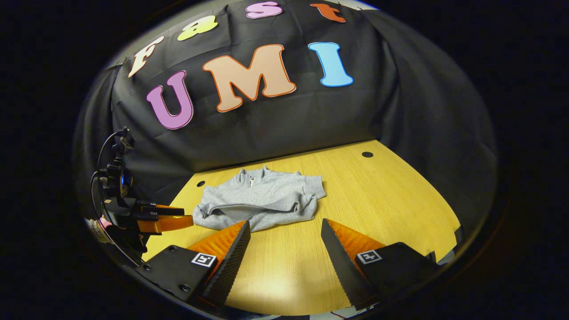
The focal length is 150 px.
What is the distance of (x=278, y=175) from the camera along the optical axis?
1.862 ft

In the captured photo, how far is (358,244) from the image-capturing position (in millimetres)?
90

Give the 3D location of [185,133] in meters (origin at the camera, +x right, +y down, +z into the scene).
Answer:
(-0.513, -0.178, 0.594)

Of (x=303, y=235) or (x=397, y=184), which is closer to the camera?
(x=303, y=235)

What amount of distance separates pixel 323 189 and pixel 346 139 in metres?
0.398

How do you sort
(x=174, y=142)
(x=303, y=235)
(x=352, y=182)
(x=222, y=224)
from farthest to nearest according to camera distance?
(x=174, y=142) → (x=352, y=182) → (x=222, y=224) → (x=303, y=235)

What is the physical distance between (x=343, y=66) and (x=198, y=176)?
1.039 m

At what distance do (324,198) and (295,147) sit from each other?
36.4 centimetres

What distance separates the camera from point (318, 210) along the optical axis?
0.390 metres

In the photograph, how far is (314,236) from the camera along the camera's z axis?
314 mm

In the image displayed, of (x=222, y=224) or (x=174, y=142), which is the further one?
(x=174, y=142)

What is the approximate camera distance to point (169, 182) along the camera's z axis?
0.695 m

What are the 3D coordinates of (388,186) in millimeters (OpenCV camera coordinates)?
(363, 89, 397)

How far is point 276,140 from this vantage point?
0.682 m

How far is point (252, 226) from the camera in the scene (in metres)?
0.359

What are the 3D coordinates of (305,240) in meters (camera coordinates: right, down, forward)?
(0.051, 0.218, 0.309)

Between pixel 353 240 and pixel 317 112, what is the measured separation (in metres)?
0.638

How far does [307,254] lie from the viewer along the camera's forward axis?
270 mm

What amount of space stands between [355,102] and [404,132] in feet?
1.543

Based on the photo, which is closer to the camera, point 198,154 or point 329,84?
point 329,84

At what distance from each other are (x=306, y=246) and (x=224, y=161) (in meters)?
0.624

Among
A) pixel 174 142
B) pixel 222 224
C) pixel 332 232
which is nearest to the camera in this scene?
pixel 332 232

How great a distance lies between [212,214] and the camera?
40.6 cm
